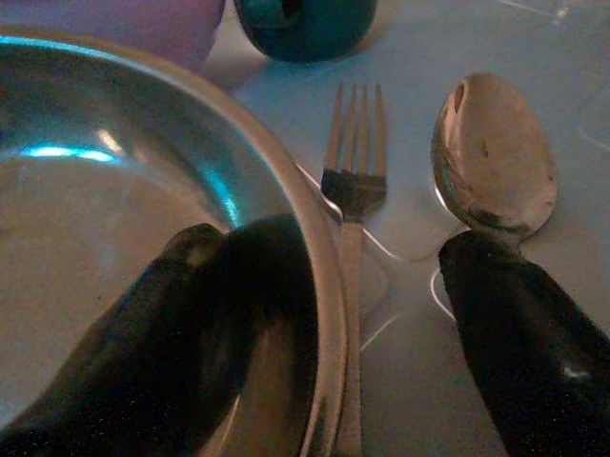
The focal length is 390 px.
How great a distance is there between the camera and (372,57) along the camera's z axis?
0.607 feet

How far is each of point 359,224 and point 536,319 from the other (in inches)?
2.34

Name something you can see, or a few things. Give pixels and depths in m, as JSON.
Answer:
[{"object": "steel plate", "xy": [114, 239], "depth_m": 0.112}]

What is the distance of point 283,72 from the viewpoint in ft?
0.588

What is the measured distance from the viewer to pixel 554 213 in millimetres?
117

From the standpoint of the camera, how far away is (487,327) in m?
0.073

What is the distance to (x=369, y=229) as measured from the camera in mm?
117

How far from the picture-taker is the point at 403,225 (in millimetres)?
117

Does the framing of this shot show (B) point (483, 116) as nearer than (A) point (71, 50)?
No

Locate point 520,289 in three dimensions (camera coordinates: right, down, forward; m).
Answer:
(0.038, 0.012, 0.069)

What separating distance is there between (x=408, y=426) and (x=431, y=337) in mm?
22

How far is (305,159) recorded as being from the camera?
13.7 centimetres

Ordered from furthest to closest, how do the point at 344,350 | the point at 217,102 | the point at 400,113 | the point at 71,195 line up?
the point at 400,113
the point at 71,195
the point at 217,102
the point at 344,350

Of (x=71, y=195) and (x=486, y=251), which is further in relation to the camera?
(x=71, y=195)

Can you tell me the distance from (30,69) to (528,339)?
0.131m

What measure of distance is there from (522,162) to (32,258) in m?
0.147

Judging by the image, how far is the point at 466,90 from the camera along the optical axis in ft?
0.408

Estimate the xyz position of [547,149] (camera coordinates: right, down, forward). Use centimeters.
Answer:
(7.9, -2.4, 12.6)
